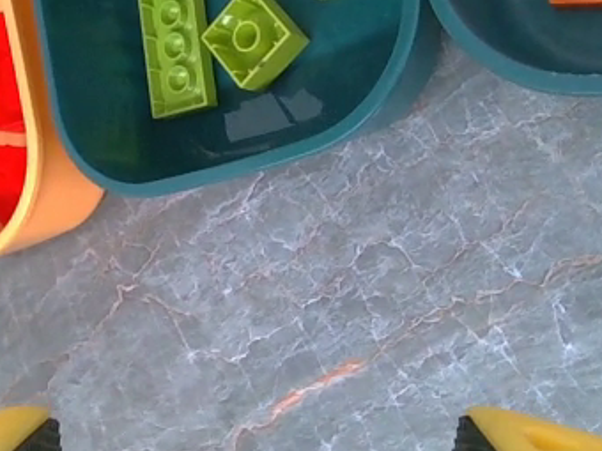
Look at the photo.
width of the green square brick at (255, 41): 3.6 centimeters
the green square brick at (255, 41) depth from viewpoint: 29.1 centimeters
